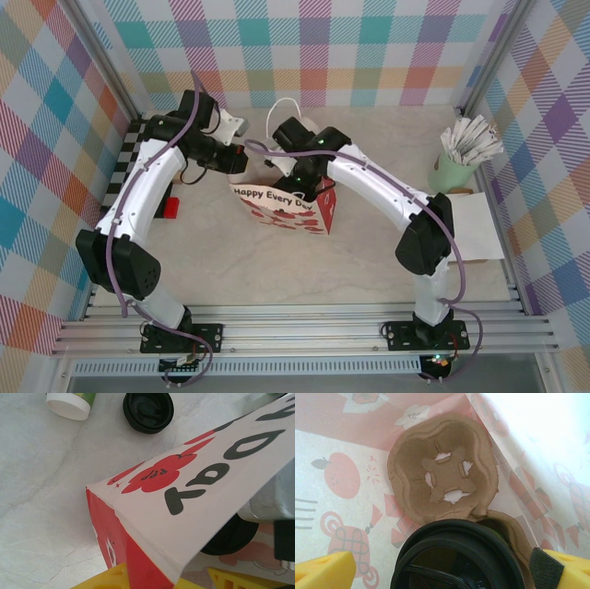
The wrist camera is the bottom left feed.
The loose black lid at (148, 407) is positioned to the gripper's right.
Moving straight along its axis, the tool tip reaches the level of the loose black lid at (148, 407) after 31.9 cm.
